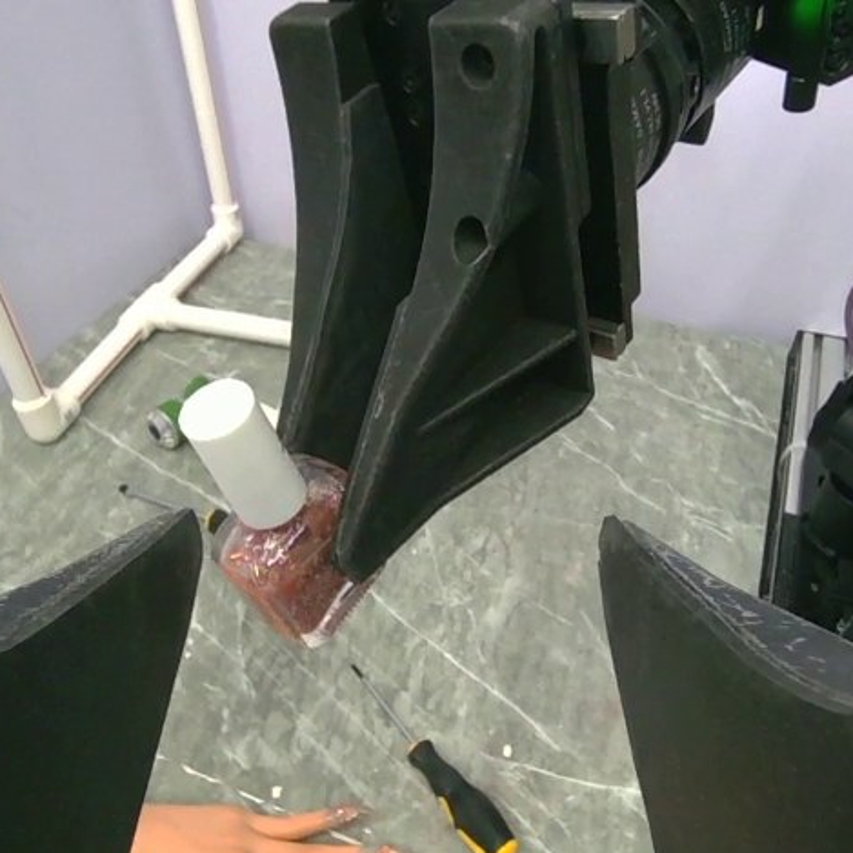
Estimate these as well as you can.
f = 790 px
Prompt: To grab the polish bottle at x=280, y=486 from the side while staying clear of the yellow-black screwdriver at x=473, y=813, approach from its right or left side, camera's view?
Response: Left

Prompt: If the white cap at x=226, y=426 were dragged vertically to the bottom of the photo, would the bottom-left quarter contain it?
Response: Yes

Prompt: If a tool must reach the polish bottle at x=280, y=486 from the side not facing the yellow-black screwdriver at x=473, y=813, is that right or left, from the camera's view?
Response: Left

